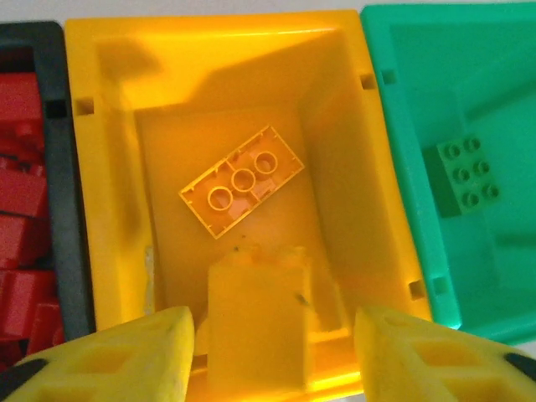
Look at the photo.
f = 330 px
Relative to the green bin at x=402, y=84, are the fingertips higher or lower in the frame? The fingertips are lower in the frame.
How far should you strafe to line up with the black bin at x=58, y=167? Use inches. 3 in left to line up with the black bin at x=58, y=167.
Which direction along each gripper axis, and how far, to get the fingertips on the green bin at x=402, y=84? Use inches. Measured from the fingertips in the gripper's own frame, the green bin at x=402, y=84 lies 2 in right, 2 in up and 3 in forward.
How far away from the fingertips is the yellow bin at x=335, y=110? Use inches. 4 in in a straight line.
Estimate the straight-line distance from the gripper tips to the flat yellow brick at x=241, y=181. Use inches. Something like 4 in.
